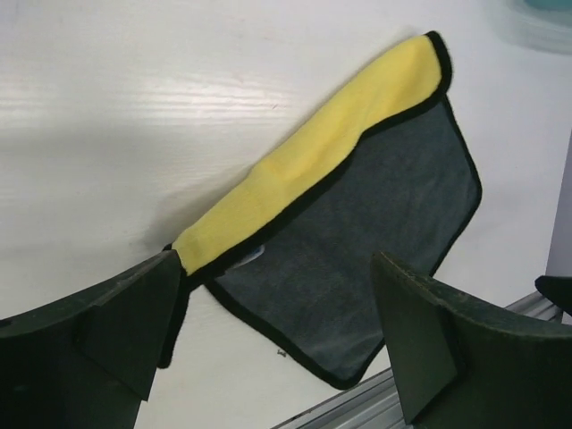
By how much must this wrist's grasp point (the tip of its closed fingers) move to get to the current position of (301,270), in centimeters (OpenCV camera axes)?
(1.6, 2.5, 13.3)

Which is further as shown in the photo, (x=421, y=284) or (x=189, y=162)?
(x=189, y=162)

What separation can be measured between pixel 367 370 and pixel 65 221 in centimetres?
31.0

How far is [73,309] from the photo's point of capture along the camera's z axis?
8.5 cm

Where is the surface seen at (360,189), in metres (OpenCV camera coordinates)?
(0.062, -0.026, 0.301)

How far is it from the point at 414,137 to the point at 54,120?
0.927 feet

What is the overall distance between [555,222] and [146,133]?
2.220 feet

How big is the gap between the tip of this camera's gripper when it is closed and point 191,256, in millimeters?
81

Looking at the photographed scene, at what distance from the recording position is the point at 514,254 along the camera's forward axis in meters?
0.504

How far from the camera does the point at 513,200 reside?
1.536 feet

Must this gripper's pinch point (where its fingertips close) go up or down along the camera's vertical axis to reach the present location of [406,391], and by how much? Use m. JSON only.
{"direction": "down", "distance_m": 0.037}

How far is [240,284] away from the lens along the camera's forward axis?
0.253 meters

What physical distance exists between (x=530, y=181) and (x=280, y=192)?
43.3cm

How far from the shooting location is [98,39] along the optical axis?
17.8cm

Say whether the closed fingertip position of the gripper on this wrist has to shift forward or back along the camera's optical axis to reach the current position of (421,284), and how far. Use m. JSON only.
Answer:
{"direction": "back", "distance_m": 0.048}

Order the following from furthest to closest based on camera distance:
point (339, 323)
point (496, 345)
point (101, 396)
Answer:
point (339, 323), point (101, 396), point (496, 345)

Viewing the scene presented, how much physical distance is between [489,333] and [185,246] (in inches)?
6.97

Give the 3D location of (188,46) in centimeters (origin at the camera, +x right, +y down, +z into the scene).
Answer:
(-5.9, -10.1, 20.3)

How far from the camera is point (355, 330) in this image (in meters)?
0.335

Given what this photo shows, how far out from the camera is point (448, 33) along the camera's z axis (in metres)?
0.327

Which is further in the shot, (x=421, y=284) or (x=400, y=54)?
(x=400, y=54)

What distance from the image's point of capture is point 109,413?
9.1cm

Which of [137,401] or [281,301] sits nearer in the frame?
[137,401]

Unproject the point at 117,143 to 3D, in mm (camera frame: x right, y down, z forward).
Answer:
(-95, -42, 193)

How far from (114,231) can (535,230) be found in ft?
1.905

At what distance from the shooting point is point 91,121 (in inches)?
7.23

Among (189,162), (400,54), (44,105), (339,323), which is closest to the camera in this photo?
(44,105)
